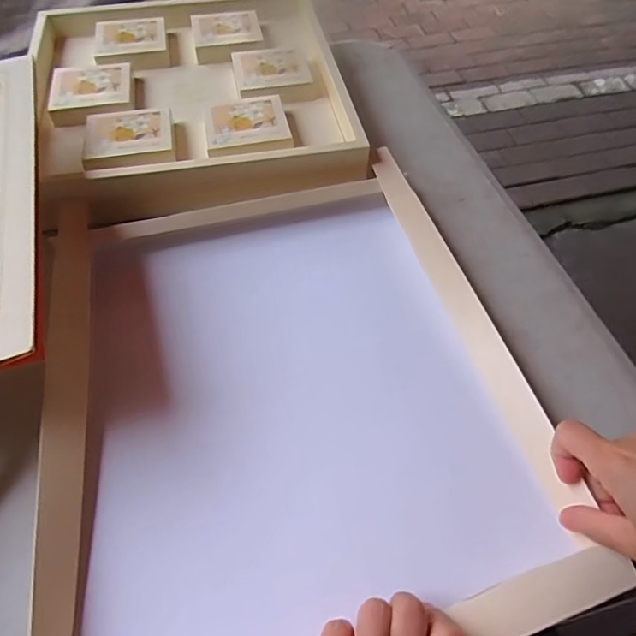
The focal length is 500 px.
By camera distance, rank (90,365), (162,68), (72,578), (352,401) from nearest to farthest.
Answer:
(72,578), (90,365), (352,401), (162,68)

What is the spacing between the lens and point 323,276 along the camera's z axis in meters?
0.470

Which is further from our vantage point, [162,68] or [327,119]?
[162,68]

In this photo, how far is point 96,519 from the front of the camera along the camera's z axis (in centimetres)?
34.6

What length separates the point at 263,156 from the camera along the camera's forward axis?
0.510 metres

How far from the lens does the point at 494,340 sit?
39.8cm

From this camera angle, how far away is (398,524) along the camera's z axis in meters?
0.401

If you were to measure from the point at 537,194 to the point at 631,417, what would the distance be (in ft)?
5.095

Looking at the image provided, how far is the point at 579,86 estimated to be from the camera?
214.9 centimetres

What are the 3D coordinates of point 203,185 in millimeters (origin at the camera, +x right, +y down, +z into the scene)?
(-115, -133, 504)

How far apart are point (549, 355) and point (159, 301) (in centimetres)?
33.7

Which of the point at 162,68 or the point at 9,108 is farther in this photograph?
the point at 162,68

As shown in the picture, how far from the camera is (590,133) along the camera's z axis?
77.73 inches

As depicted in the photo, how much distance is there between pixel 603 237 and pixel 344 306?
1.633 meters

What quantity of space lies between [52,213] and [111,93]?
18.5cm

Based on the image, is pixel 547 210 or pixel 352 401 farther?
pixel 547 210

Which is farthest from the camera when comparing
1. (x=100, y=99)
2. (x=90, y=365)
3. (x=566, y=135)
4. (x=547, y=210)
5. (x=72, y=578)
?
(x=566, y=135)

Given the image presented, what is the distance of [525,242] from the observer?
49.8cm

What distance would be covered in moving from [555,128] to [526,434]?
6.497ft

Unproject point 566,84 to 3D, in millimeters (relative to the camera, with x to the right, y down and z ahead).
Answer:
(1071, -1008, 2153)

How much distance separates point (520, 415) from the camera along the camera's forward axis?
37.3cm

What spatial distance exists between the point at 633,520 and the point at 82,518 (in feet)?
1.110

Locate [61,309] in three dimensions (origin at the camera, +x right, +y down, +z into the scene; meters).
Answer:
(-0.208, -0.007, 0.409)
